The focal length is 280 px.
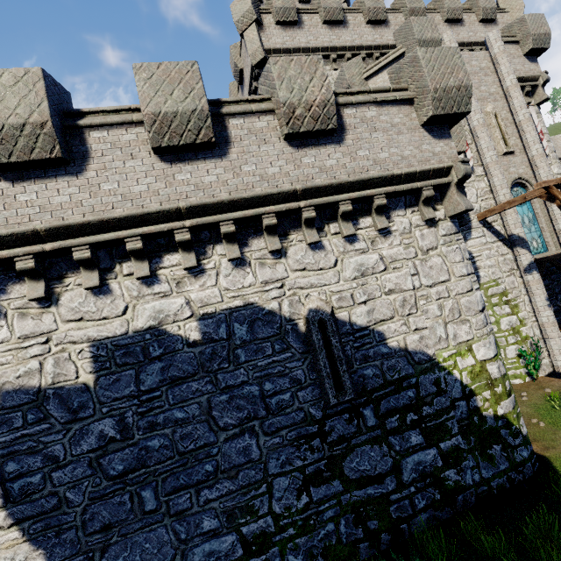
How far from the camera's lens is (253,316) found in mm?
6547

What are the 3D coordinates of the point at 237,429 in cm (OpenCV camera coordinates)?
(-93, 323, 611)

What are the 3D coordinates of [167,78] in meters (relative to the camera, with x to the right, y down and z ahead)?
(-2.40, -4.30, 5.96)

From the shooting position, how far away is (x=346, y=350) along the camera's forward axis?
6.86 meters

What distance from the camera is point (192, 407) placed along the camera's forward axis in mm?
6000

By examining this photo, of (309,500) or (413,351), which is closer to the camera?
(309,500)

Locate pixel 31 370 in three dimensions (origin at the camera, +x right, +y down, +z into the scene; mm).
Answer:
(-4914, 1777, 5547)

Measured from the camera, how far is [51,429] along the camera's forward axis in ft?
17.9

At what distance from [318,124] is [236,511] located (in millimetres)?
8825

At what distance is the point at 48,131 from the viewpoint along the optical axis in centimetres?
540

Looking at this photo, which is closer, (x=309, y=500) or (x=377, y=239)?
(x=309, y=500)

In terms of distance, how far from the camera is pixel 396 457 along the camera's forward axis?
6.69 metres

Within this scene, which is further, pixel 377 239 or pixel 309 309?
pixel 377 239

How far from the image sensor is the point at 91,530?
5.33 metres

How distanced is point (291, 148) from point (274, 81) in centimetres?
150

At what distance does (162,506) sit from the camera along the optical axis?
18.4ft

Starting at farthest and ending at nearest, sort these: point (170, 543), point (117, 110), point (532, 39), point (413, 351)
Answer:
1. point (532, 39)
2. point (413, 351)
3. point (117, 110)
4. point (170, 543)

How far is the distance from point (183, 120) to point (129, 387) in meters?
5.74

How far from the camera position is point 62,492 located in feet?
17.5

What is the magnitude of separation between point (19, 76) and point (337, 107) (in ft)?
22.3

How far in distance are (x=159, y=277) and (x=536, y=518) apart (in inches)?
374

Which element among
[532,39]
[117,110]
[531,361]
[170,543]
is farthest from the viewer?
[532,39]

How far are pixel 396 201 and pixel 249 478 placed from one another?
7.74 metres
